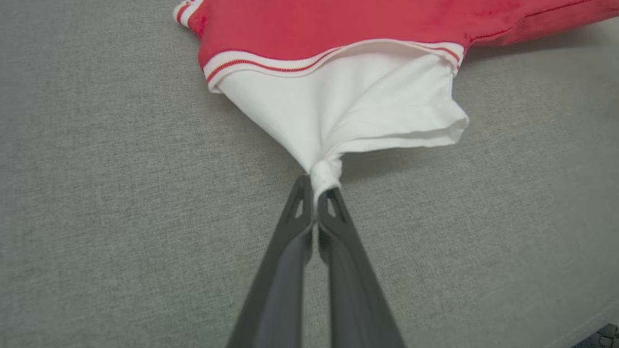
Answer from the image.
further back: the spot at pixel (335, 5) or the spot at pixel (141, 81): The spot at pixel (335, 5)
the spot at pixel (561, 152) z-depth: 7.9in
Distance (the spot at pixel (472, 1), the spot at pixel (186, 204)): 11.4in
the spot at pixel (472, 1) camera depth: 9.4in
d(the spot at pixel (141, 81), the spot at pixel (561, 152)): 11.9in
